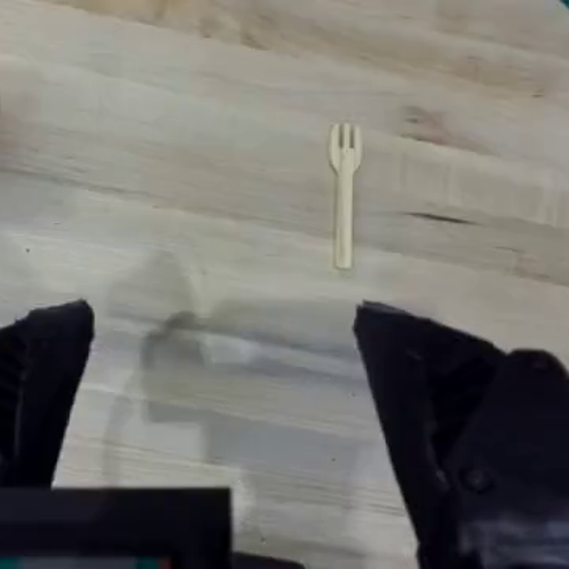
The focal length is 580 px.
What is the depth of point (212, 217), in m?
0.440
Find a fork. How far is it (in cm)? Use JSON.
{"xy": [346, 136], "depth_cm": 44.9}
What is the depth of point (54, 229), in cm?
43.1
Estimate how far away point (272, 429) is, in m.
0.434
